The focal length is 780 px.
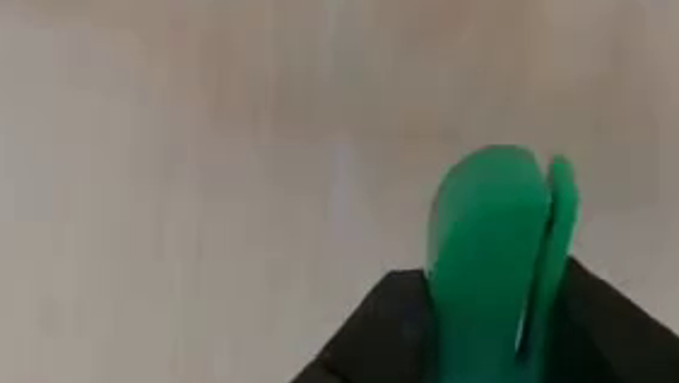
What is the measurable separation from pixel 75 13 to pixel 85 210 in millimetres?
33

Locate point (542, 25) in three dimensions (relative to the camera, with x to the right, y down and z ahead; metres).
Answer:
(0.031, -0.025, 0.115)

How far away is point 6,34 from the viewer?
0.413 feet

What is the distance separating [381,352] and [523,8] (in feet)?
0.204

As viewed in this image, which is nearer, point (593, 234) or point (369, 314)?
point (369, 314)

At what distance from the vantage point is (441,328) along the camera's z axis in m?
0.093

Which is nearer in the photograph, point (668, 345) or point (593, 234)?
point (668, 345)

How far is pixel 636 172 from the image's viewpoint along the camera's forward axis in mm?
120

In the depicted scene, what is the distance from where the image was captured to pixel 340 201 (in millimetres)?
128

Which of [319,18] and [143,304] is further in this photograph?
[143,304]

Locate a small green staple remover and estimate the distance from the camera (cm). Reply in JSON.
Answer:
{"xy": [499, 232], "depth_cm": 8.9}

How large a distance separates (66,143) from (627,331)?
9.3 centimetres

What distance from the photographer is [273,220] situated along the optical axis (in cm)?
13.1

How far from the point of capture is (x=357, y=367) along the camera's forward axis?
0.073 m

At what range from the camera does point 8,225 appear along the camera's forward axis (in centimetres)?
13.7

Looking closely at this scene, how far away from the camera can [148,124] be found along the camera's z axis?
128 mm

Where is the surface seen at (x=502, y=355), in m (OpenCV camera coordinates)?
(0.020, 0.020, 0.093)

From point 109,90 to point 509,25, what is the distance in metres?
0.064
